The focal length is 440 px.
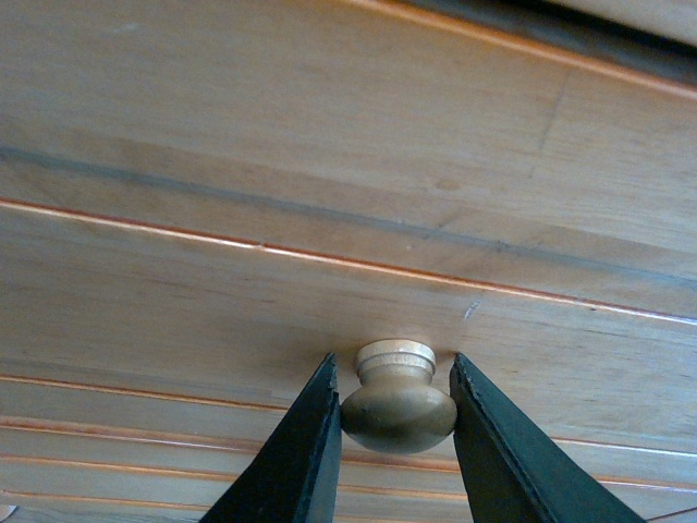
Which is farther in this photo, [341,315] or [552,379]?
[552,379]

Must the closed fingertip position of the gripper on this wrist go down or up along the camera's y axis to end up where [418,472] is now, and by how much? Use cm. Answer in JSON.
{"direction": "down", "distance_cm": 5.8}

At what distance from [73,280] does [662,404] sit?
148mm

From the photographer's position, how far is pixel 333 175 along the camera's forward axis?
2.41 inches

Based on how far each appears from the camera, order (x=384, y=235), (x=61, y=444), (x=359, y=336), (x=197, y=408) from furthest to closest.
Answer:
(x=61, y=444), (x=197, y=408), (x=359, y=336), (x=384, y=235)

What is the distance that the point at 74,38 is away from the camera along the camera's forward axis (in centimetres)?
4.8

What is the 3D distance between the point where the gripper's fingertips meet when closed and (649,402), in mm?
78

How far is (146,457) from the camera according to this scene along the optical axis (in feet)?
0.535

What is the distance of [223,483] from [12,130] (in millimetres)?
176

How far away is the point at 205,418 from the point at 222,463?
4.9 cm

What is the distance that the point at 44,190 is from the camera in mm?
64

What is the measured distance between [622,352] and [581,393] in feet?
0.073

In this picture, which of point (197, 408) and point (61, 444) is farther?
point (61, 444)

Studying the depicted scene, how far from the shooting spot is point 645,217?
0.066 m

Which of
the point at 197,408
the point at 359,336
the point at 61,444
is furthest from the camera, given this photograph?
the point at 61,444

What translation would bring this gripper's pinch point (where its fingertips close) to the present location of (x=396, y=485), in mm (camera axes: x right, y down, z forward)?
(12, 71, 83)

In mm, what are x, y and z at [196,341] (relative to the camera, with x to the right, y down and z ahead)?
(-33, 16, 95)

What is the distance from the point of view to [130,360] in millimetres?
102

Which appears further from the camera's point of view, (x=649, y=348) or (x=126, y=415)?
(x=126, y=415)

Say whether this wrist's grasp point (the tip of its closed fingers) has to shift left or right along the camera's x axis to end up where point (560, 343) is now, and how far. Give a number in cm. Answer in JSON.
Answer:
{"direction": "right", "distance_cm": 3.8}

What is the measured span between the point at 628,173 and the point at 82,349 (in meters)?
0.112

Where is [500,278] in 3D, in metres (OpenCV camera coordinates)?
(0.027, 0.002, 0.078)

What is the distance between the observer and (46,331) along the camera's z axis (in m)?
0.093

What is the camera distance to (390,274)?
0.253ft

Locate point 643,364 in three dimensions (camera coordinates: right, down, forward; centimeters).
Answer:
(6.9, 2.3, 10.1)

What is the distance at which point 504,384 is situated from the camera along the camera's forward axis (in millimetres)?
110

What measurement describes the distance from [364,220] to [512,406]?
0.044m
